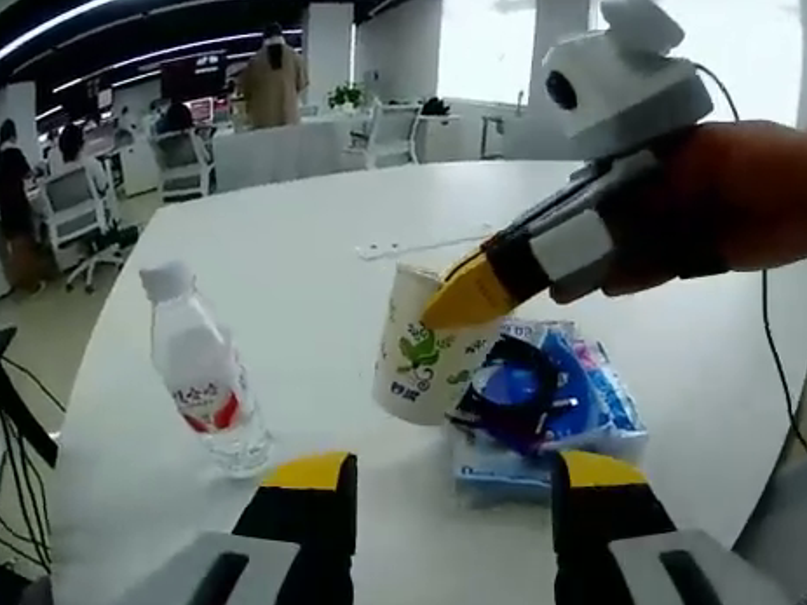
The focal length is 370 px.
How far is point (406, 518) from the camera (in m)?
0.217
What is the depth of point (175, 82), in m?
2.045
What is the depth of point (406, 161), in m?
2.707
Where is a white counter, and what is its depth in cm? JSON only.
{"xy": [305, 264], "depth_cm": 52.5}
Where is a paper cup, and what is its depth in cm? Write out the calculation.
Pixel: (413, 368)
Opposite edges: (383, 324), (469, 377)
Size in pixels = sqrt((469 - 383)^2 + (377 - 324)^2) = 101 px
Actual size ≈ 5.6 cm
Distance = focal length * actual size / size in pixels = 370 * 5.6 / 101 = 20.5 cm
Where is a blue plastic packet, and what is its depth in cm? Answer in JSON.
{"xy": [576, 403], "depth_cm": 28.9}
